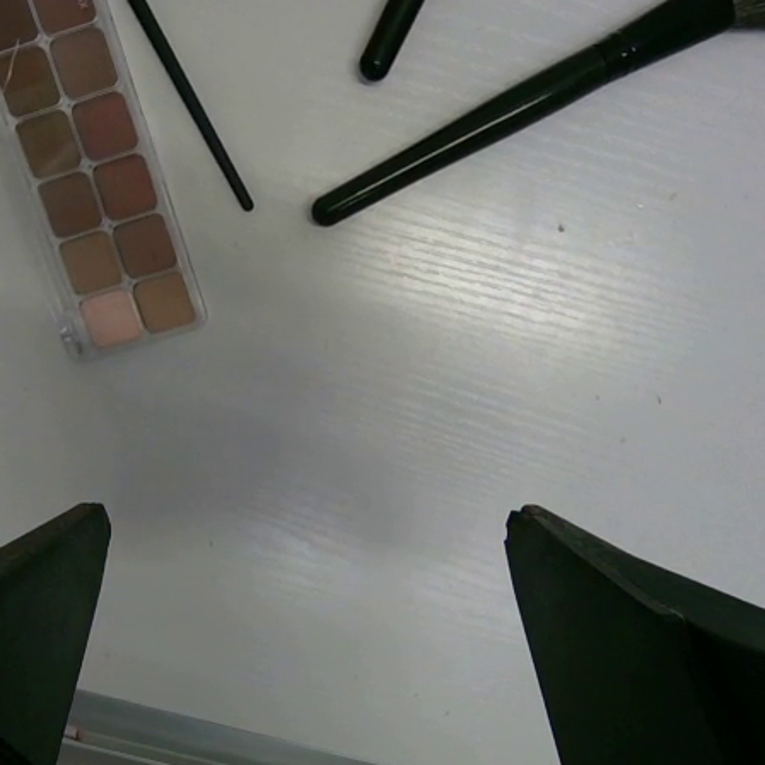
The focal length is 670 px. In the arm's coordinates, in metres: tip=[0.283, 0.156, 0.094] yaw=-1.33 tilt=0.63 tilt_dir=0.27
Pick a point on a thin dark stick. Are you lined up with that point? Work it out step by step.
Thin dark stick: at (212, 137)
Where the gripper would land if lowered straight down: (313, 410)
Error right in the picture ≈ -0.035 m
Error up in the picture ≈ 0.098 m
Picture right, in the arm's axes = (cos(yaw), sin(yaw)) = (cos(-1.33), sin(-1.33)) = (0.238, -0.971)
Picture up, in the arm's axes = (-sin(yaw), cos(yaw)) = (0.971, 0.238)
Move = error right × picture right + error up × picture up = -0.035 × (0.238, -0.971) + 0.098 × (0.971, 0.238) = (0.087, 0.057) m
Target = tip + move = (0.283, 0.156) + (0.087, 0.057) = (0.370, 0.213) m
Distance to move = √(0.087² + 0.057²) = 0.104 m
Lined up (within 0.02 m)? 0.104 ≥ 0.02, so no
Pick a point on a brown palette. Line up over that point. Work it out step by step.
Brown palette: at (50, 58)
Where the gripper would land if lowered straight down: (313, 410)
Error right in the picture ≈ -0.089 m
Error up in the picture ≈ 0.124 m
Picture right, in the arm's axes = (cos(yaw), sin(yaw)) = (cos(-1.33), sin(-1.33)) = (0.238, -0.971)
Picture up, in the arm's axes = (-sin(yaw), cos(yaw)) = (0.971, 0.238)
Move = error right × picture right + error up × picture up = -0.089 × (0.238, -0.971) + 0.124 × (0.971, 0.238) = (0.099, 0.116) m
Target = tip + move = (0.283, 0.156) + (0.099, 0.116) = (0.382, 0.272) m
Distance to move = √(0.099² + 0.116²) = 0.153 m
Lined up to begin with (within 0.02 m)? 0.153 ≥ 0.02, so no
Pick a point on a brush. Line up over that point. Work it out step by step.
Brush: at (683, 33)
Where the gripper would land if lowered straight down: (313, 410)
Error right in the picture ≈ 0.123 m
Error up in the picture ≈ 0.129 m
Picture right, in the arm's axes = (cos(yaw), sin(yaw)) = (cos(-1.33), sin(-1.33)) = (0.238, -0.971)
Picture up, in the arm's axes = (-sin(yaw), cos(yaw)) = (0.971, 0.238)
Move = error right × picture right + error up × picture up = 0.123 × (0.238, -0.971) + 0.129 × (0.971, 0.238) = (0.155, -0.089) m
Target = tip + move = (0.283, 0.156) + (0.155, -0.089) = (0.438, 0.067) m
Distance to move = √(0.155² + (-0.089)²) = 0.179 m
Lined up to begin with (within 0.02 m)? 0.179 ≥ 0.02, so no
